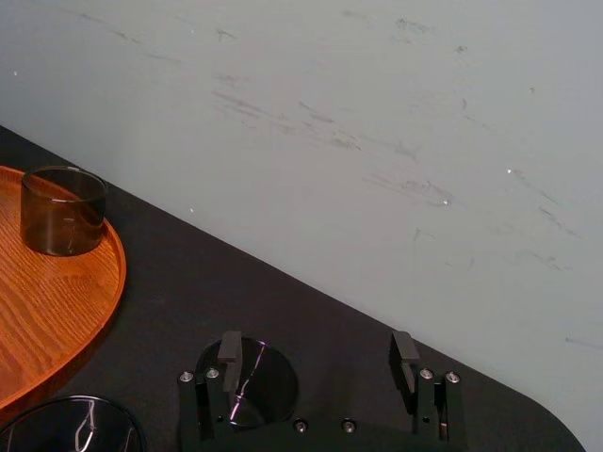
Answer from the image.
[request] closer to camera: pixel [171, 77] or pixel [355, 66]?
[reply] Pixel [355, 66]
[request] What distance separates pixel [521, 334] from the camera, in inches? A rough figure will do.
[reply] 16 inches
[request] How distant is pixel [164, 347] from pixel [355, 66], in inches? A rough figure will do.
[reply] 12 inches
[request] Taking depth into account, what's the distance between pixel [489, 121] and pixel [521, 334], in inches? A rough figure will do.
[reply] 9 inches
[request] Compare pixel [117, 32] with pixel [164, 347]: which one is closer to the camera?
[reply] Pixel [164, 347]
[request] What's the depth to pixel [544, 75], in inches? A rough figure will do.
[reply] 12 inches
